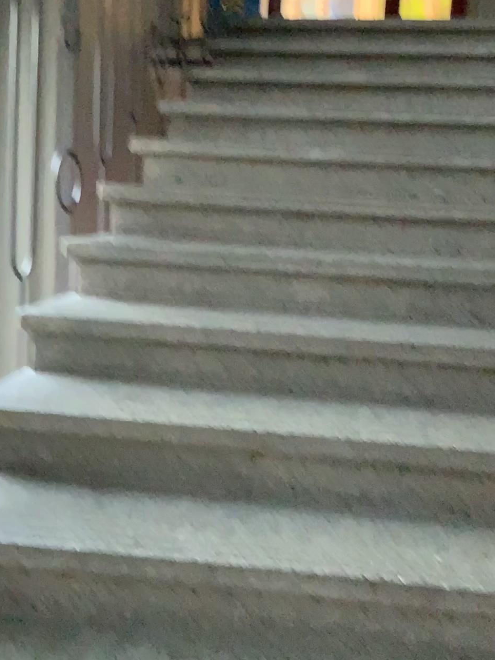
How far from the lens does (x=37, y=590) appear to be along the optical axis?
1.55 m

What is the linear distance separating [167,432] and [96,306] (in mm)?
584

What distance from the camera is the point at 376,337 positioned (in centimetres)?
212

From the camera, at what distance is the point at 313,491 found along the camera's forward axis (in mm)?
1764

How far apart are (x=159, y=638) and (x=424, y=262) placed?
1306 millimetres

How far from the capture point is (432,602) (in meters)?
1.46

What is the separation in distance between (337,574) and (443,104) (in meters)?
2.22

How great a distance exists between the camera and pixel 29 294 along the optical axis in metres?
2.43

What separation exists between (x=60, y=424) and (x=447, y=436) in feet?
2.75

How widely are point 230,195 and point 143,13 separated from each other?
0.75 m

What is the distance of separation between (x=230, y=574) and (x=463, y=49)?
294 centimetres

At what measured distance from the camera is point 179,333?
2073mm

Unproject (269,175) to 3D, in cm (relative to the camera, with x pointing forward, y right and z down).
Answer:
(291, 8, -53)

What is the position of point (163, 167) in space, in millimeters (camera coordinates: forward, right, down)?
(2938, -292, -563)

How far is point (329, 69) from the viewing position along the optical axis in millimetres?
3627

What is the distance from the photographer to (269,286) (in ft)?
7.77

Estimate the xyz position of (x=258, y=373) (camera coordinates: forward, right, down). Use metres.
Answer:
(2.04, 0.03, 0.10)

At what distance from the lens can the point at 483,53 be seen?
12.1 feet
